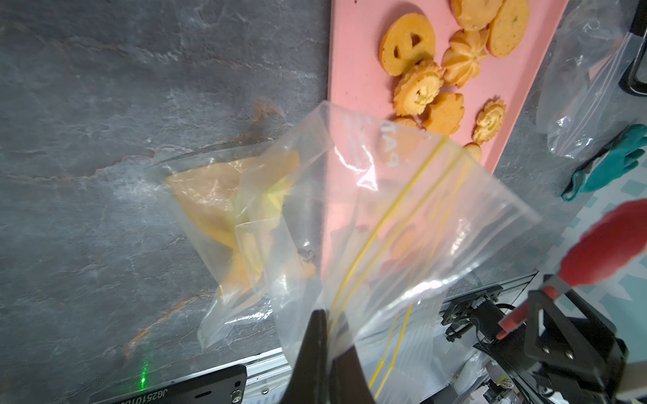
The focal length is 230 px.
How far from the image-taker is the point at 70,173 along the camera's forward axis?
0.388 feet

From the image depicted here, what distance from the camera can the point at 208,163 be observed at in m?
0.14

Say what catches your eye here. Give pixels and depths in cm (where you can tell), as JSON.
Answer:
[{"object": "bag", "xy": [402, 216]}, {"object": "tray", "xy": [353, 77], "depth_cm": 15.4}]

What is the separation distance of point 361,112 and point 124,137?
5.79 inches

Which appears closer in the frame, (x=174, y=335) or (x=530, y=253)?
(x=174, y=335)

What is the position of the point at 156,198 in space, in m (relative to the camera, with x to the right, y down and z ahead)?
(-0.106, 0.002, 0.141)

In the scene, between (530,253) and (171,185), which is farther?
(530,253)

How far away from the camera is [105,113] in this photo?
4.45 inches

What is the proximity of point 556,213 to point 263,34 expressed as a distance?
664 mm

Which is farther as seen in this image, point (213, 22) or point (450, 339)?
point (450, 339)

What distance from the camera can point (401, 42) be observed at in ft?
0.49

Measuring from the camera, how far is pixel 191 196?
0.490 feet

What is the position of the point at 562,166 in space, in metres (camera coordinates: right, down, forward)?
(0.408, -0.047, 0.388)

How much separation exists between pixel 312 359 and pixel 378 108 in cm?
16.0

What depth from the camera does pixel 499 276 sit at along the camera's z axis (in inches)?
21.02

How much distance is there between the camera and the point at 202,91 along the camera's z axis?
4.95 inches

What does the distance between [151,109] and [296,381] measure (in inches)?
5.40

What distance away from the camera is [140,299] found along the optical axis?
169mm
